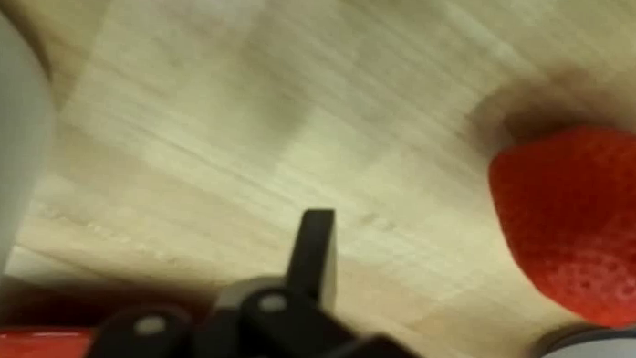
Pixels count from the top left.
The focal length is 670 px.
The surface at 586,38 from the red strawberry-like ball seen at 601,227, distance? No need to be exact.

4 cm

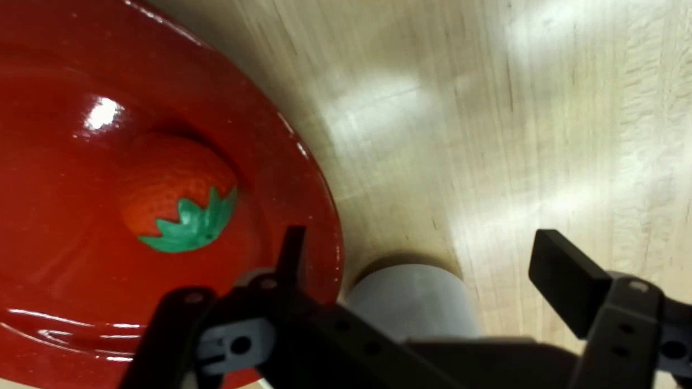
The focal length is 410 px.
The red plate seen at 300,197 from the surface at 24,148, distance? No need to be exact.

12 cm

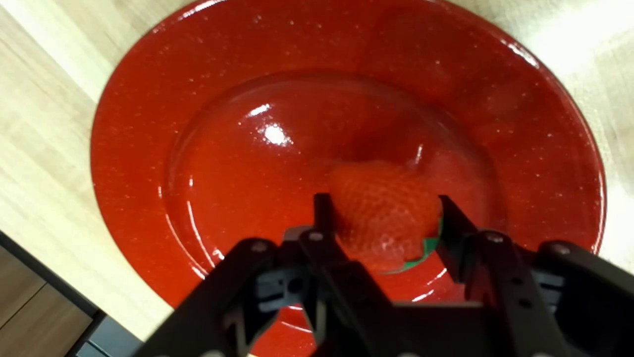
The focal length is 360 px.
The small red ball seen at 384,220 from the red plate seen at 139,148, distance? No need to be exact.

14 cm

